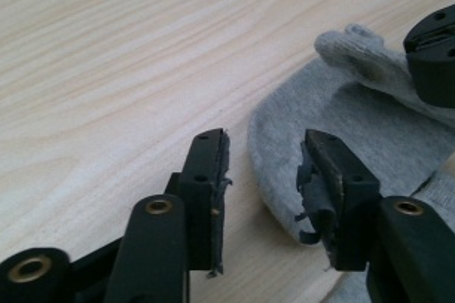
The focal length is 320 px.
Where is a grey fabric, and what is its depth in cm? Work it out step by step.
Position in the image: (348, 97)
Edge pixels: (316, 59), (411, 190)
Span in the image = sqrt((411 - 316)^2 + (190 - 59)^2) = 162 px
Actual span ≈ 7.7 cm
Depth = focal length * actual span / span in the image = 320 * 7.7 / 162 = 15.2 cm
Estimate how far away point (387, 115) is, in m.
0.150
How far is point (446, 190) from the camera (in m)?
0.132
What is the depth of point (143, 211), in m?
0.068
